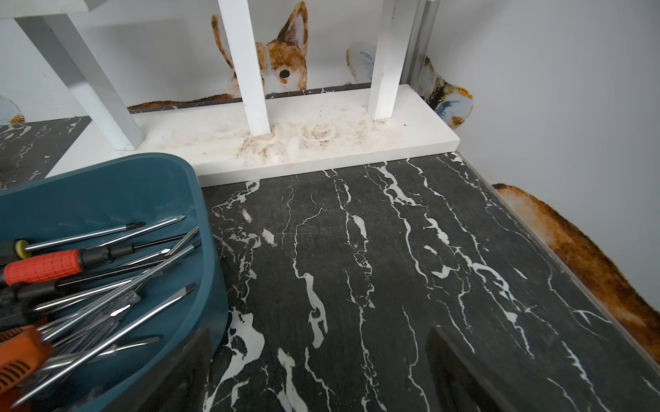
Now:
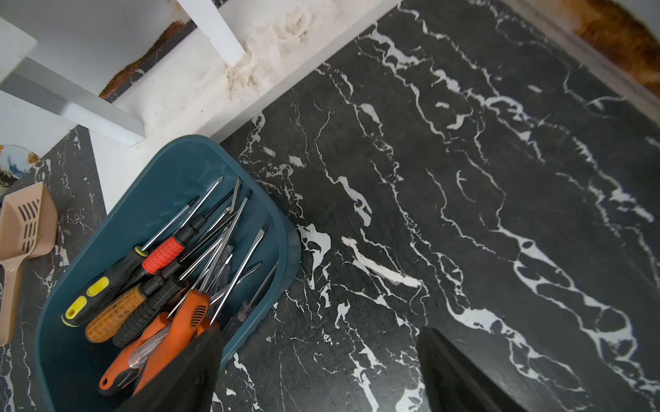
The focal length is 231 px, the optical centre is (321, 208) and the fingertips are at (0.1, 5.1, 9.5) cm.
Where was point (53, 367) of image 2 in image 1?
out of view
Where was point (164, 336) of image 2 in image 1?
out of view
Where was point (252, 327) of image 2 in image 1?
out of view
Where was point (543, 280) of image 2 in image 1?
out of view
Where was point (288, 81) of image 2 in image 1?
[295, 167]
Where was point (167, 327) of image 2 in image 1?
out of view
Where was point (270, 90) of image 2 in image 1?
[275, 165]
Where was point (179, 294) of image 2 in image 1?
[16, 332]
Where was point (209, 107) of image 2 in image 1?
[213, 154]
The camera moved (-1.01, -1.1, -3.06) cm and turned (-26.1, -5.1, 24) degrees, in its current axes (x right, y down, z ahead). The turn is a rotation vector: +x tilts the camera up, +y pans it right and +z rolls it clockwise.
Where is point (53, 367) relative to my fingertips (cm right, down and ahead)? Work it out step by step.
In image 1: out of view, so can't triangulate
Depth by eye ≈ 19.8 cm
Right of the camera ≈ -23.0 cm
Down from the camera ≈ 12.8 cm
From the fingertips = (right, down, depth) - fingertips = (-23.0, 12.8, 19.8) - (0.1, 5.1, 9.5) = (-23.1, 7.7, 10.3) cm
Between the fingers? no
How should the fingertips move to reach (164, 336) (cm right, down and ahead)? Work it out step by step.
In image 1: out of view, so can't triangulate
Depth by eye ≈ 20.3 cm
Right of the camera ≈ -13.8 cm
Down from the camera ≈ 10.5 cm
From the fingertips = (right, down, depth) - fingertips = (-13.8, 10.5, 20.3) - (0.1, 5.1, 9.5) = (-13.9, 5.4, 10.8) cm
Between the fingers? no
